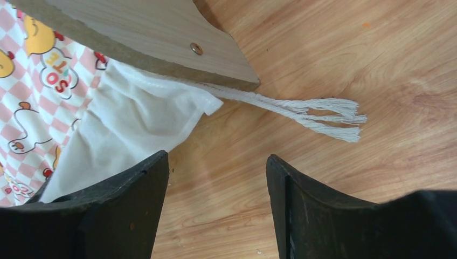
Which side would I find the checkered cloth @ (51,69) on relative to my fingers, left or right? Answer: left
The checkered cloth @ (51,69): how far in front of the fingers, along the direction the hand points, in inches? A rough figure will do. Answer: 3
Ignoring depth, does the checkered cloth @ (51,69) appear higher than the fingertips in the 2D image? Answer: yes
